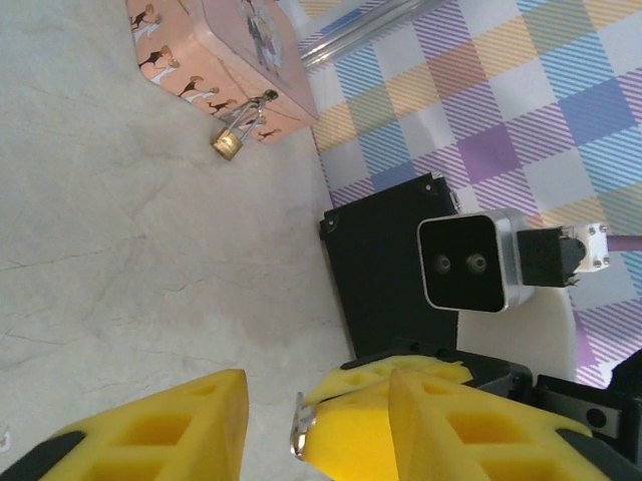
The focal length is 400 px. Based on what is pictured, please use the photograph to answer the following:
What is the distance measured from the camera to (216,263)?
0.386m

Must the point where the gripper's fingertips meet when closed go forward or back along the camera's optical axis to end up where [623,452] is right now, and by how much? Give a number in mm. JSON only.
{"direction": "forward", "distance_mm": 29}

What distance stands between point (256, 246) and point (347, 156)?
0.433m

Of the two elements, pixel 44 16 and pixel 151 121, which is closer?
pixel 44 16

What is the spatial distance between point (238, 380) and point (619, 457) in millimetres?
66

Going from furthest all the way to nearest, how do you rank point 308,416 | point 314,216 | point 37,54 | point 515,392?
point 314,216 → point 37,54 → point 515,392 → point 308,416

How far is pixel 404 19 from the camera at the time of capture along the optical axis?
0.788 metres

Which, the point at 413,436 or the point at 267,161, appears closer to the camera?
the point at 413,436

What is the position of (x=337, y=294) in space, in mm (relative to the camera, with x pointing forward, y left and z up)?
(641, -36, -85)

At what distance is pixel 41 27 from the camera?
0.947 feet

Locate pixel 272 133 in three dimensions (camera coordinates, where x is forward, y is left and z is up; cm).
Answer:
(55.1, 6.0, 15.1)

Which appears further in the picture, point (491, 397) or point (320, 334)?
point (320, 334)

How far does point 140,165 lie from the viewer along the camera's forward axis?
33.6 cm

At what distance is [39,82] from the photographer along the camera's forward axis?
10.73 inches

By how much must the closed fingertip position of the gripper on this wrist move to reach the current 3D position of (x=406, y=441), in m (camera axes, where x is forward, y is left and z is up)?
(-0.012, -0.018, -0.006)

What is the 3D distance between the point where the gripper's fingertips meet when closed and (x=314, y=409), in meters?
0.027

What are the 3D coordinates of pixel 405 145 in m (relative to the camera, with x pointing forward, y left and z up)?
(0.784, -0.180, 0.192)

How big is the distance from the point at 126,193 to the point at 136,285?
0.075m

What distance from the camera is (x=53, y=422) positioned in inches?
8.41

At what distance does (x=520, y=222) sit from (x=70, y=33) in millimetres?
356

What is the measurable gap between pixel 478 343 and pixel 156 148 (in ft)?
1.036

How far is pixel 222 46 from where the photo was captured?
36.1 centimetres

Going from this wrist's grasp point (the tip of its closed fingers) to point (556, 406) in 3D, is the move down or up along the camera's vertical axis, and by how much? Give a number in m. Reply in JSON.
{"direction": "down", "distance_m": 0.024}

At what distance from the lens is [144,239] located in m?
0.313

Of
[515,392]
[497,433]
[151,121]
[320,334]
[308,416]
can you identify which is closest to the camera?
[497,433]

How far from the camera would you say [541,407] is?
0.142 m

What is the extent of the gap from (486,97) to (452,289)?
67.5 centimetres
